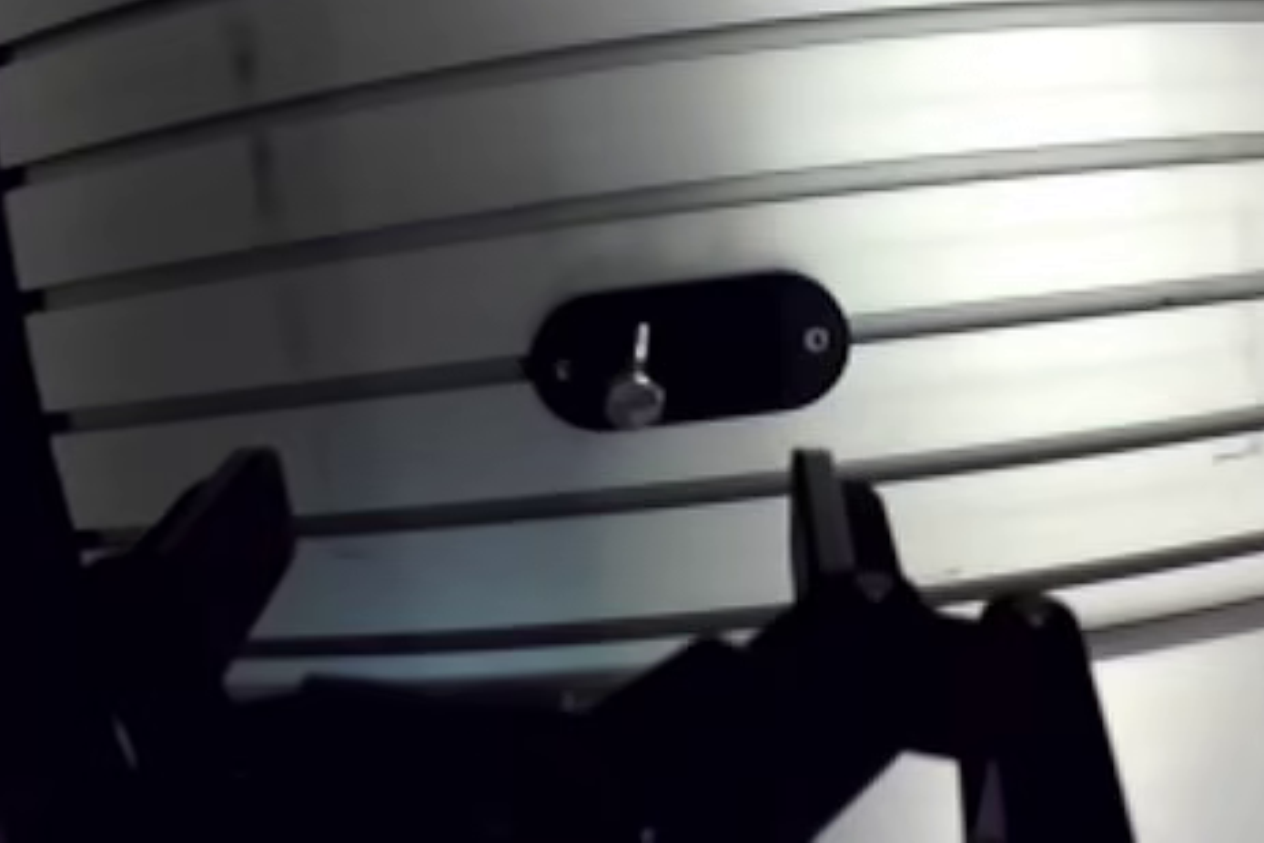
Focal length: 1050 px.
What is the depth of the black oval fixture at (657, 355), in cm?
34.1
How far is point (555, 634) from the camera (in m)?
0.375
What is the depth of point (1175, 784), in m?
0.368
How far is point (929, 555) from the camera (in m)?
0.362
